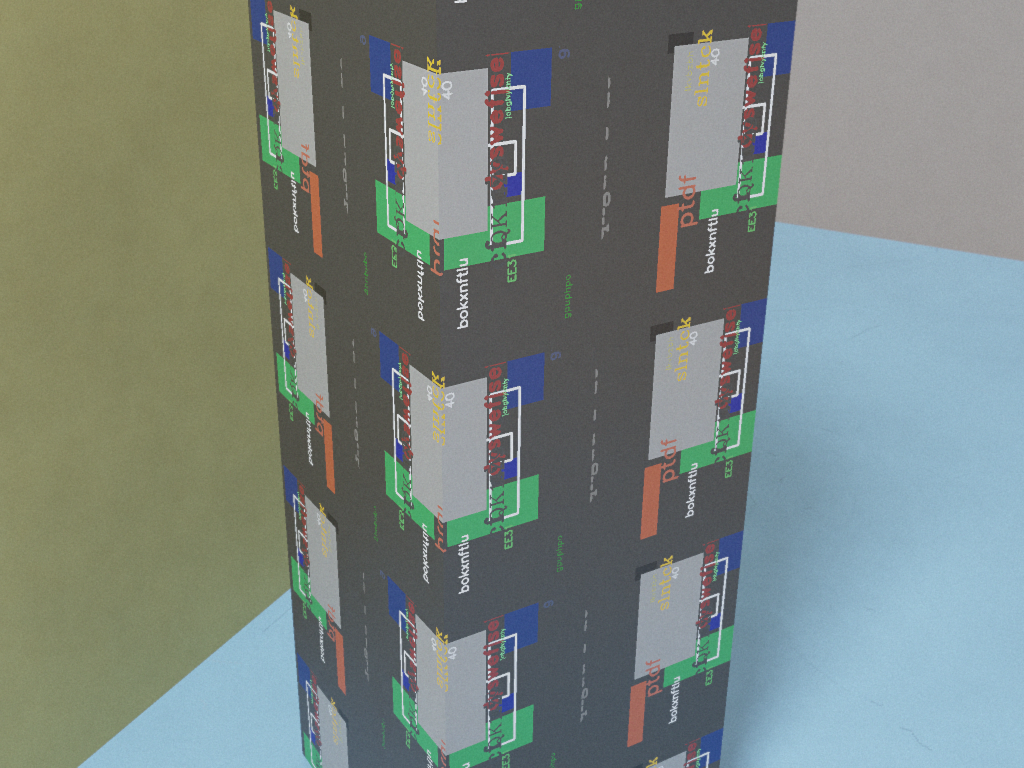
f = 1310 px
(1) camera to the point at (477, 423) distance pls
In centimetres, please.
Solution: 21.7cm.
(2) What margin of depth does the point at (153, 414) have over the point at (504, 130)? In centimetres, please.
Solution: 11.8cm.
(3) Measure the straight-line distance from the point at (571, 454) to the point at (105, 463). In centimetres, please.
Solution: 12.8cm.
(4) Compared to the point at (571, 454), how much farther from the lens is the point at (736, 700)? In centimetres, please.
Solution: 11.3cm.
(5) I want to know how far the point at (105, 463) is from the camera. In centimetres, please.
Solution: 30.4cm.
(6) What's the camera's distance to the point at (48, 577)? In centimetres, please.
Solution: 29.5cm.
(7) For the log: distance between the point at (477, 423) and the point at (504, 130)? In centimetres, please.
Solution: 4.9cm.
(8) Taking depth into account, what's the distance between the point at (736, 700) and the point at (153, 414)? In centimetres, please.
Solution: 16.6cm.
